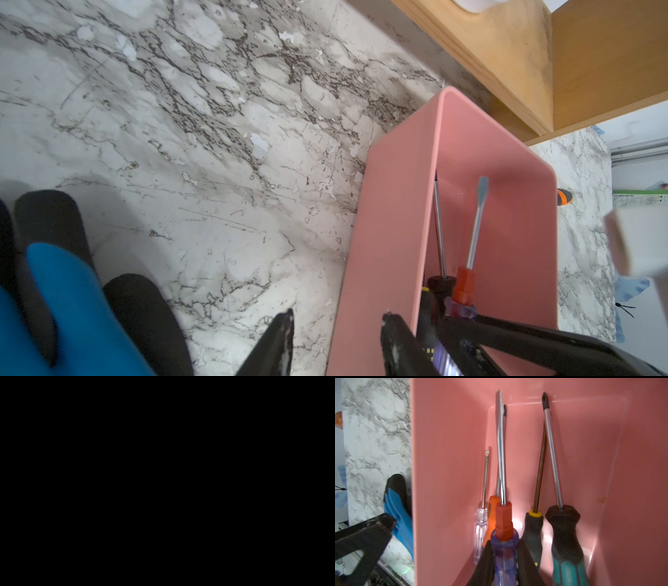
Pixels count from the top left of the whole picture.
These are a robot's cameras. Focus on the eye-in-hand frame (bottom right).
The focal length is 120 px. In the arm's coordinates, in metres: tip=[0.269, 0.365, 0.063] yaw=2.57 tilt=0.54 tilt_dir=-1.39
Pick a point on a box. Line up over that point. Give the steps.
Box: pixel (452, 450)
Spot straight below the gripper: (518, 522)
Gap right in the image ≈ -0.046 m
Gap up in the image ≈ 0.076 m
Image right, in the arm's axes = (cos(yaw), sin(yaw)) = (cos(2.57), sin(2.57)) = (-0.841, 0.541)
Image up, in the arm's axes = (-sin(yaw), cos(yaw)) = (-0.541, -0.841)
Move = gap right × image right + gap up × image up = -0.046 × (-0.841, 0.541) + 0.076 × (-0.541, -0.841) = (-0.002, -0.089) m
New position = tip + move = (0.269, 0.365) + (-0.002, -0.089) = (0.267, 0.276) m
Distance to move = √((-0.002)² + (-0.089)²) = 0.089 m
Lined up to begin with (within 0.02 m)? 0.089 ≥ 0.02, so no
